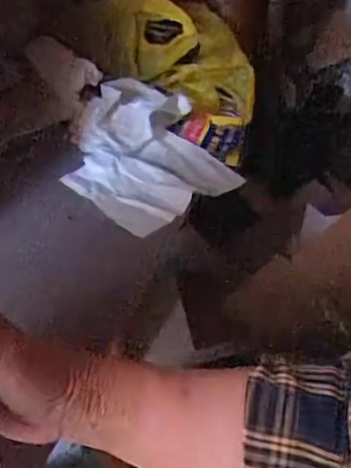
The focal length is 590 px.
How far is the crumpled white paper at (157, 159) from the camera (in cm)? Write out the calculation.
Endpoints: (100, 85), (238, 188)
Actual span ~ 19.6 cm
Apparent span = sqrt((238 - 100)**2 + (188 - 85)**2) = 172 px
Distance from the camera = focal length * actual span / apparent span = 590 * 19.6 / 172 = 67.2 cm
